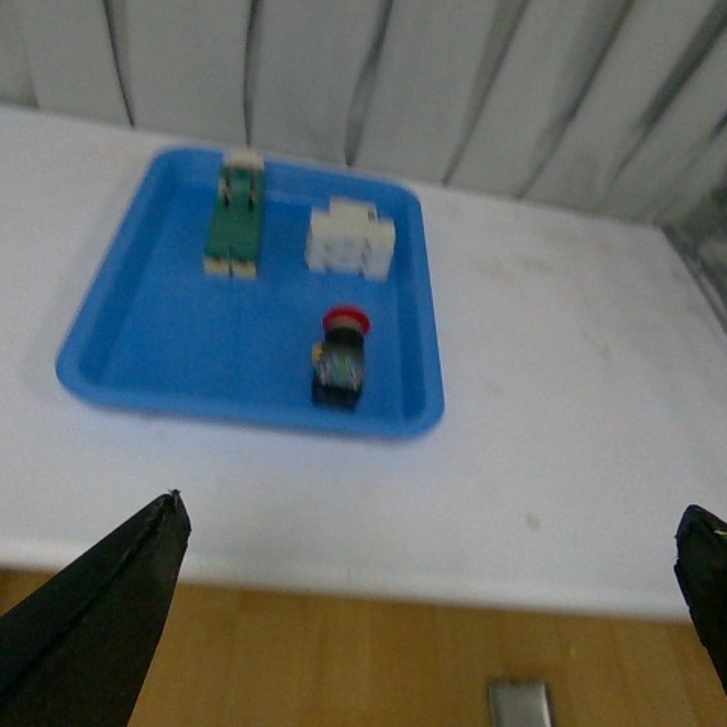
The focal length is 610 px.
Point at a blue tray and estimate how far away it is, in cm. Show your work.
Location: (167, 336)
Endpoints: (98, 270), (432, 312)
Size in pixels = sqrt((432 - 98)^2 + (312 - 270)^2) = 337 px
Actual size: about 26.1 cm
Depth = focal length * actual size / size in pixels = 610 * 26.1 / 337 = 47.2 cm
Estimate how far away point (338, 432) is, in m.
0.440
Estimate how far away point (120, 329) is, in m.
0.460
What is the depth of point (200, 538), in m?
0.366
